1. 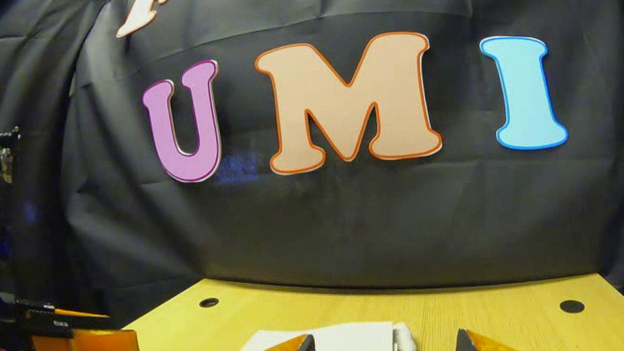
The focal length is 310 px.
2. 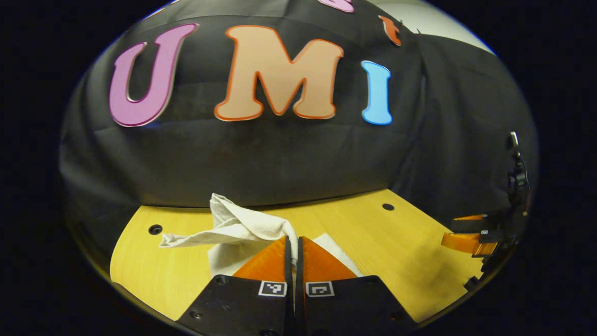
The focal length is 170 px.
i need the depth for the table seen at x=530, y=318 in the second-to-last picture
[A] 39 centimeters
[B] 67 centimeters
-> A
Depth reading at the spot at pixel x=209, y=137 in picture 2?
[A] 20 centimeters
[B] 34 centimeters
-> B
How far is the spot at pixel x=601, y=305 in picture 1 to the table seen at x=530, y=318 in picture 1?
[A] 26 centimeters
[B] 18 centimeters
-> B
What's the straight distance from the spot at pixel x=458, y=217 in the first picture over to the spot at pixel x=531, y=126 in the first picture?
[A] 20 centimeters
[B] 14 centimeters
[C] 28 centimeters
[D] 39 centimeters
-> C
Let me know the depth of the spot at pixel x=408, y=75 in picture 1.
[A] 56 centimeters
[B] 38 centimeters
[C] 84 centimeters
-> A
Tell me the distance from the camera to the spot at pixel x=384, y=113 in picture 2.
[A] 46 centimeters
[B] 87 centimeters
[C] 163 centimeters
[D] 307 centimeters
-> A
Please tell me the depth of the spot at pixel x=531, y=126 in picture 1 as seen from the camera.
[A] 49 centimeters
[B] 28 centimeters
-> A
